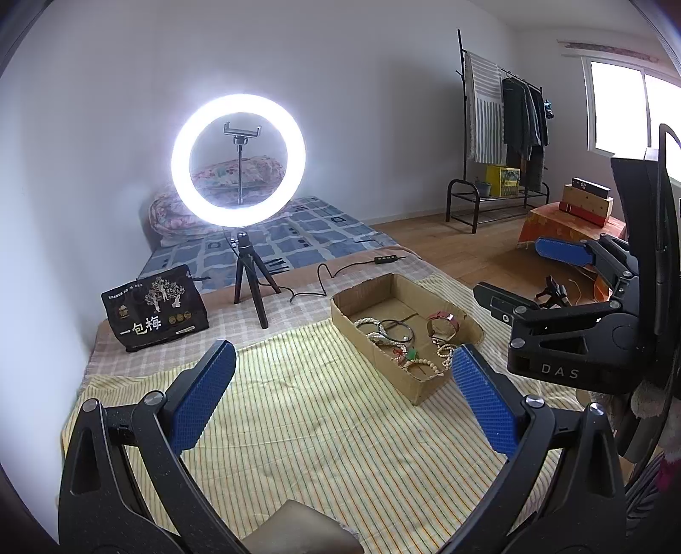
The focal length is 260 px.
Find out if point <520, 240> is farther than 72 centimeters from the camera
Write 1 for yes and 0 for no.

1

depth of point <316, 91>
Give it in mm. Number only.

1470

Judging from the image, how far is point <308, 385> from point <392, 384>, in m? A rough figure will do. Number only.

0.13

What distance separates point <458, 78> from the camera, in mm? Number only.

1764

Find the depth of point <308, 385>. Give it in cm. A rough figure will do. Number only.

40

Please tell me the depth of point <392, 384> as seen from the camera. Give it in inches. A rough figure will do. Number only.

15

